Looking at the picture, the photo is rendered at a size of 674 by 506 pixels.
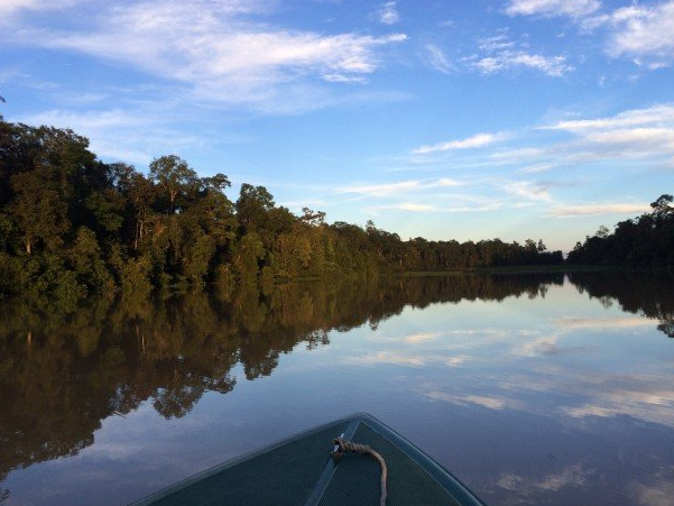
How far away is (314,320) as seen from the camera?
14652mm

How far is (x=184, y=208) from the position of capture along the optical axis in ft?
134

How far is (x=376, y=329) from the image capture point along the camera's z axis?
41.1ft

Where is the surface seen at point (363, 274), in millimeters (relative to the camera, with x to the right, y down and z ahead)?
(3482, 2774, 67987)

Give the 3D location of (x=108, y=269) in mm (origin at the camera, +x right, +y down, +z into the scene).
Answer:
(-12520, 923, 28462)

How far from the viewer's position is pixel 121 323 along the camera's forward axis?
13.8 metres

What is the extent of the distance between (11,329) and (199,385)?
829 centimetres

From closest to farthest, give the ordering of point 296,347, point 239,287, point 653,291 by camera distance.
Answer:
point 296,347 → point 653,291 → point 239,287

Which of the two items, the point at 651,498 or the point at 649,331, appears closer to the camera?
the point at 651,498

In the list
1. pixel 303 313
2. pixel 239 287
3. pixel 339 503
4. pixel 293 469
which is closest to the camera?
pixel 339 503

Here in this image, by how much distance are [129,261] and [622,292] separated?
25552 millimetres

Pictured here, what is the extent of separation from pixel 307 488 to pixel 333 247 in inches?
2271

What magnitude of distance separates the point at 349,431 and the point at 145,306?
677 inches

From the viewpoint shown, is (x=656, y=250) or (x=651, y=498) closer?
(x=651, y=498)

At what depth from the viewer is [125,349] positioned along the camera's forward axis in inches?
383

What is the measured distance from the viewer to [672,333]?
1030 cm

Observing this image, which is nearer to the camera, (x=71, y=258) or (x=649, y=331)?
(x=649, y=331)

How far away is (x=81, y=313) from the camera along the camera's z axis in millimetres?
16235

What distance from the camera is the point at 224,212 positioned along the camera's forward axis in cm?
4102

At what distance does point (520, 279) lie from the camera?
45.3 meters

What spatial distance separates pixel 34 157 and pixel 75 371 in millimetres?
24440

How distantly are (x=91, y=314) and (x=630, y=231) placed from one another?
2852 inches

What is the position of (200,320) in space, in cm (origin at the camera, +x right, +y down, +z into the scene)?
(-385, 189, 1466)
